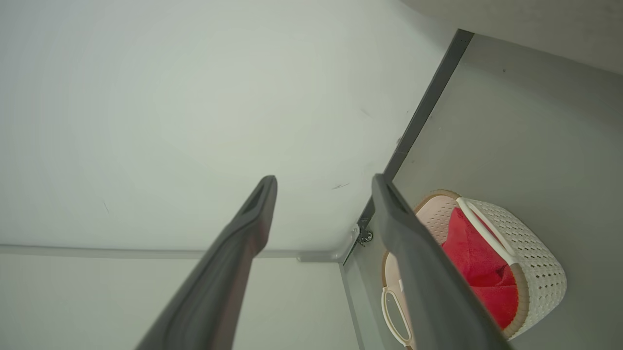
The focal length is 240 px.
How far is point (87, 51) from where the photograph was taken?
1.421 feet

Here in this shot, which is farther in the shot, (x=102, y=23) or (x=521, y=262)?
(x=102, y=23)

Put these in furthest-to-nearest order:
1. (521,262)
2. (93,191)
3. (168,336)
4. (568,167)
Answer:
(93,191) > (568,167) > (521,262) > (168,336)

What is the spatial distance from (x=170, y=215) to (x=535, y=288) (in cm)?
84.2

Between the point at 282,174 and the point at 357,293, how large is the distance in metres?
0.535

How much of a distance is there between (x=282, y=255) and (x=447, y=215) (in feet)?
2.098

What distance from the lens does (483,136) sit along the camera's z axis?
50.7 centimetres

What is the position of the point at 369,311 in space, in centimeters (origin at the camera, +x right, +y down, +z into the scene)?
(20.2, 49.0, 83.7)

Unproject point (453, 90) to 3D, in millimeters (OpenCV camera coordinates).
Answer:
(352, -203, 592)

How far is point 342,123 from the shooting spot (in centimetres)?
63.5

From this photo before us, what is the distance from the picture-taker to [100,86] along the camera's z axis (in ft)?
1.563

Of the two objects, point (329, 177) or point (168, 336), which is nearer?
point (168, 336)

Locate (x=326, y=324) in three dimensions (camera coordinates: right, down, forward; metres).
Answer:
(0.050, 0.495, 0.771)

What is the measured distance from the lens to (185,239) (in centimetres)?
81.7

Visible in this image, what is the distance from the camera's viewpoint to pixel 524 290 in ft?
0.889

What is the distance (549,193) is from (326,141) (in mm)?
464

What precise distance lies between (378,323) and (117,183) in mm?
907

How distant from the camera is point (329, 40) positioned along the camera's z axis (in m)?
0.501

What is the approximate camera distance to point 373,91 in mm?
593

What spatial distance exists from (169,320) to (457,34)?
0.698 meters

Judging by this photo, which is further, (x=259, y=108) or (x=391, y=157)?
(x=391, y=157)

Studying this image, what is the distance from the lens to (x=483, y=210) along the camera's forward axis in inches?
13.96

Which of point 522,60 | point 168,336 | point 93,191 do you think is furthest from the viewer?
point 93,191
